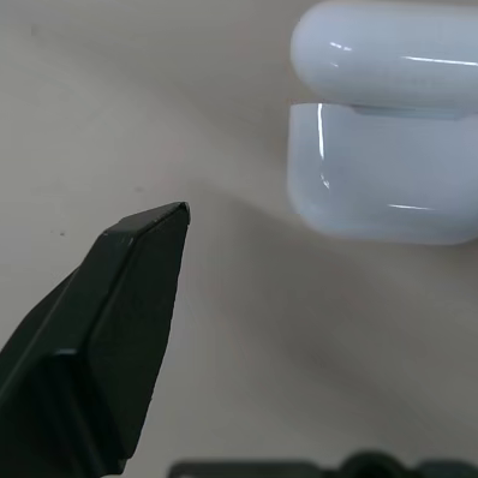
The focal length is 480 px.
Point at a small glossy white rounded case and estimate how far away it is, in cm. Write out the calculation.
Pixel: (402, 161)
Edge pixels: (405, 240), (420, 5)
Apparent size = √((420 − 405)² + (240 − 5)²) = 235 px
True size ≈ 4.6 cm
Distance = focal length × true size / apparent size = 480 × 4.6 / 235 = 9.4 cm
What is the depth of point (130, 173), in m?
0.117
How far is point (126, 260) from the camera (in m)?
0.069
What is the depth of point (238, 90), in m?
0.112
